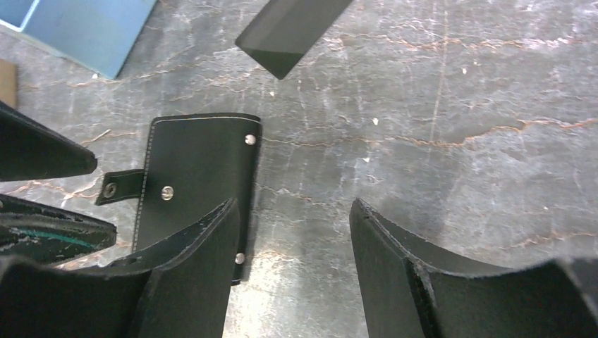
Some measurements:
range to point <458, 129>	17 cm
point <295, 94> depth	20 cm
point <497, 255>/point <185, 249> farther from lens	point <497, 255>
point <261, 134> camera depth	20 cm
distance point <295, 94> to point <156, 255>	15 cm
